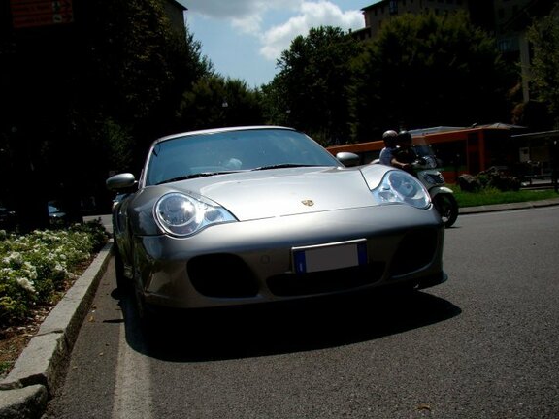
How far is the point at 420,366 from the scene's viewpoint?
2.75 m

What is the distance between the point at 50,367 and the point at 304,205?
1.53 metres

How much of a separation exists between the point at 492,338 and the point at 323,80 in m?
57.3

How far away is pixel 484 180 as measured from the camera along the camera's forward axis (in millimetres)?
19206

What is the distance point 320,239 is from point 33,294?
7.55ft

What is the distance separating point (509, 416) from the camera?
212 cm

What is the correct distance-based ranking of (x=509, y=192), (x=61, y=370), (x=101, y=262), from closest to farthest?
(x=61, y=370) → (x=101, y=262) → (x=509, y=192)

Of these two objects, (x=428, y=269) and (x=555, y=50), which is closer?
(x=428, y=269)

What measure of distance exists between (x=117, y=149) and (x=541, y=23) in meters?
28.3

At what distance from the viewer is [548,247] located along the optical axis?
6159 millimetres

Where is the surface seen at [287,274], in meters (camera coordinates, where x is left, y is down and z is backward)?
(-0.04, 0.34, -3.20)

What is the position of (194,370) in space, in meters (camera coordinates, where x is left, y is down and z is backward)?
(0.41, 0.78, -3.01)

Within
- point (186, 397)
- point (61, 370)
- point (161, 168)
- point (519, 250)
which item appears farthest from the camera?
point (519, 250)

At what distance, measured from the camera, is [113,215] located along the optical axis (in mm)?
6241

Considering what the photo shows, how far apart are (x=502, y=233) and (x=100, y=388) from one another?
20.8 ft

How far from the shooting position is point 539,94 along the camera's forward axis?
30.4 meters

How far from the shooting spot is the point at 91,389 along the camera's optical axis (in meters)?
2.90

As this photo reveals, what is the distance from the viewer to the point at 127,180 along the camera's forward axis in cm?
461

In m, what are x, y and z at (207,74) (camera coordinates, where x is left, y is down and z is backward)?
(5.90, -11.05, -50.49)

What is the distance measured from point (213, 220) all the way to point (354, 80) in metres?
39.1

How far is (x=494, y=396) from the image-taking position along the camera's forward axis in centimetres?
232

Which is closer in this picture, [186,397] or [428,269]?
[186,397]
